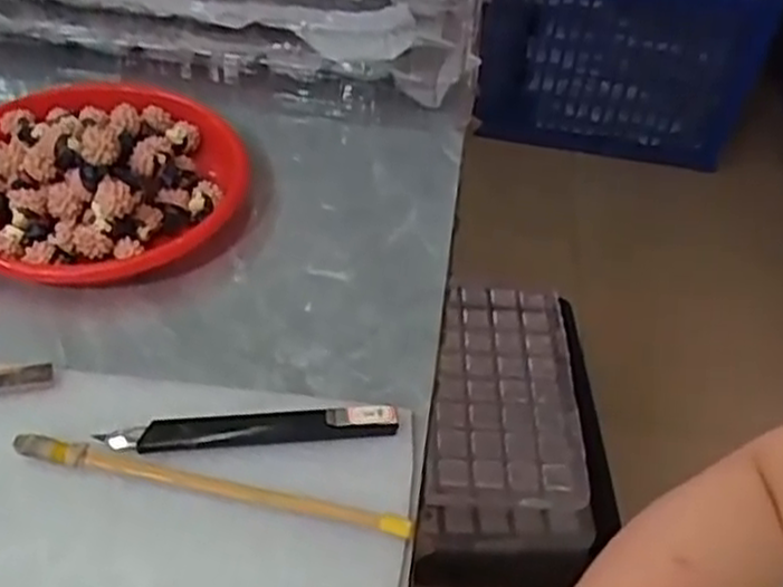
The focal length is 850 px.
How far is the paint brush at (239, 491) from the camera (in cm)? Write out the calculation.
Opposite edges: (13, 440), (414, 526)
Real span across the view ≈ 18.5 cm
Apparent span = √((414 - 13)² + (526 - 440)²) = 410 px
Distance from the camera = focal length · real span / apparent span = 850 · 18.5 / 410 = 38.4 cm
